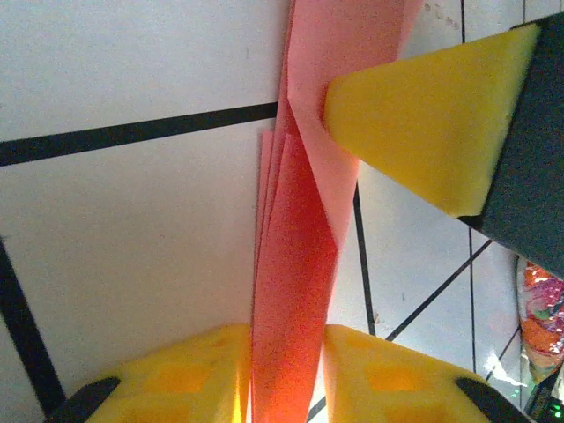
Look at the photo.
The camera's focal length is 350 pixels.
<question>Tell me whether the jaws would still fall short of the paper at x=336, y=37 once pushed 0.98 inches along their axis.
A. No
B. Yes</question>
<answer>B</answer>
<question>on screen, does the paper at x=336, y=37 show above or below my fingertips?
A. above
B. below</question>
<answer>A</answer>
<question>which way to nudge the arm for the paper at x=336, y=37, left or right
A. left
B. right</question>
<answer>B</answer>
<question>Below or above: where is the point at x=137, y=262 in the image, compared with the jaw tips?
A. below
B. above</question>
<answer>B</answer>
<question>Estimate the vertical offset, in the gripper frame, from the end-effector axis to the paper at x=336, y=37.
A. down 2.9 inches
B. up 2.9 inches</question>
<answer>B</answer>
